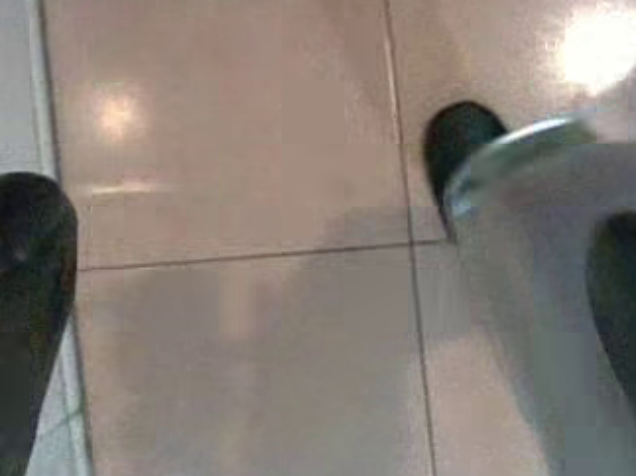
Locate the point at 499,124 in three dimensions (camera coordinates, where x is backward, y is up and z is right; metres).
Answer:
(-0.619, 0.087, 0.138)

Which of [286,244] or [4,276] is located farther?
[286,244]

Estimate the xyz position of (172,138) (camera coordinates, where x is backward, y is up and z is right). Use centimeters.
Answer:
(-65.2, 8.1, -12.0)

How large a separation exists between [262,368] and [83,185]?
0.214 m

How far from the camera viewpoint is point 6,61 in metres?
0.603

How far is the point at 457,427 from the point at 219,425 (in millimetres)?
196

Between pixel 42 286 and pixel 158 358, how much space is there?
61.4cm

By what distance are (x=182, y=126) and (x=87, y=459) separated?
29.9 centimetres

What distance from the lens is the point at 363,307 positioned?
655 millimetres

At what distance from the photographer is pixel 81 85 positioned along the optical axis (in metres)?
0.657

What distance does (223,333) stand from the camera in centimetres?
67.3

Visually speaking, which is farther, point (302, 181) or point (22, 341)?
point (302, 181)

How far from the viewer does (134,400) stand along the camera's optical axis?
0.693m

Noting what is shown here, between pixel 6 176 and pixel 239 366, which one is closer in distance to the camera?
pixel 6 176

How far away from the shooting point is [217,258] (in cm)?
66.3

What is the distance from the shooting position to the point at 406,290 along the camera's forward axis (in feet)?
2.129

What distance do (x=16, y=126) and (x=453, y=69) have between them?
34.3 centimetres

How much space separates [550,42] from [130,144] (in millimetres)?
341

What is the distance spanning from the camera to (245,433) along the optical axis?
685 mm

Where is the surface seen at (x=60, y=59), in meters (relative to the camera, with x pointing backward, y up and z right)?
(-0.656, 0.149, -0.216)

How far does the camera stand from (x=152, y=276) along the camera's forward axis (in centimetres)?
67.3
